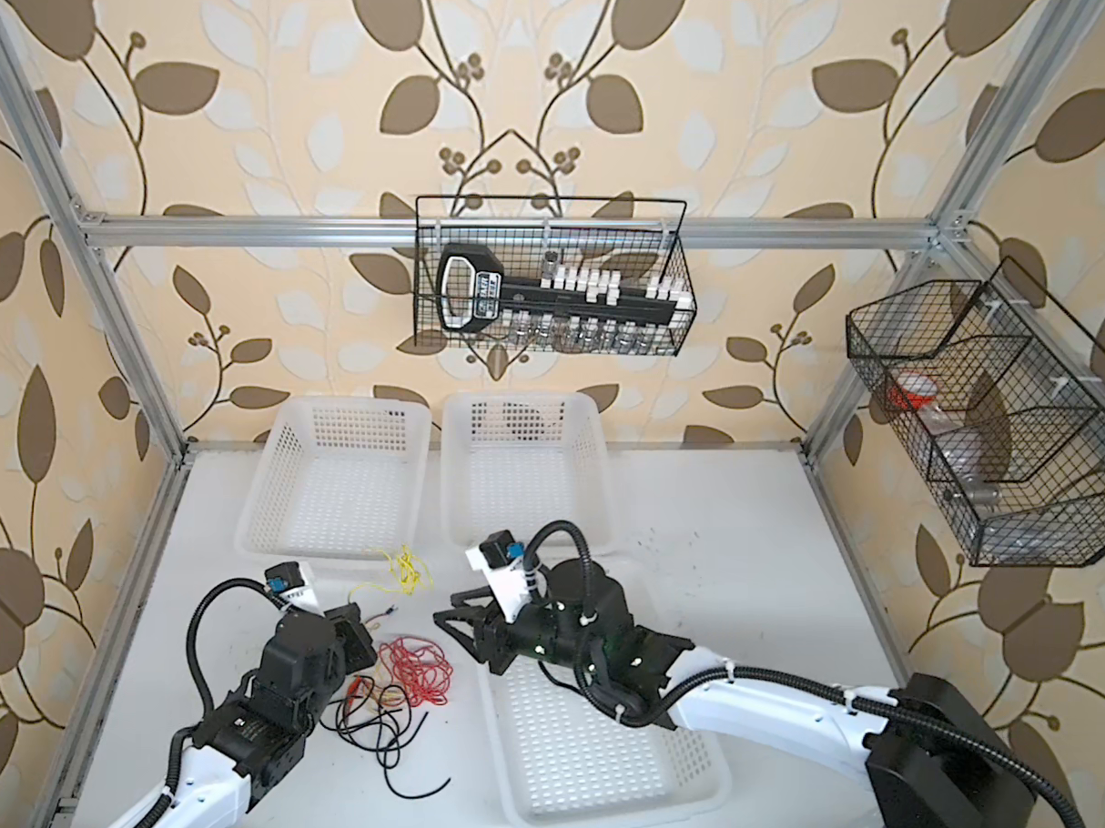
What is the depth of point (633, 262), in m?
0.952
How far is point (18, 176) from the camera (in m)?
0.854
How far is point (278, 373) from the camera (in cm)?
113.6
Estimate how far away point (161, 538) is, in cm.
112.5
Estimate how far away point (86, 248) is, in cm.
94.1
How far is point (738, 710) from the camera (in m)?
0.545
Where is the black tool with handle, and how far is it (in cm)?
(474, 294), 85.7 cm
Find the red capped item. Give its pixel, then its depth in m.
(910, 391), 0.817 m
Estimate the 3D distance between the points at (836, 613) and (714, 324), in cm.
48.0
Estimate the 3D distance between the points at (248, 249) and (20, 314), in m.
0.311
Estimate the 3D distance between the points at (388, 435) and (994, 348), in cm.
85.5
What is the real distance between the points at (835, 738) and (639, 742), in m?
0.430
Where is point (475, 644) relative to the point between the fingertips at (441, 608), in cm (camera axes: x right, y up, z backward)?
3.7, -3.0, 6.8
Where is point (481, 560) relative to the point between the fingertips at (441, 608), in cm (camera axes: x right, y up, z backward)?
4.2, 6.2, 8.8
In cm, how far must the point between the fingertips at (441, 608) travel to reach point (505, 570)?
12.9
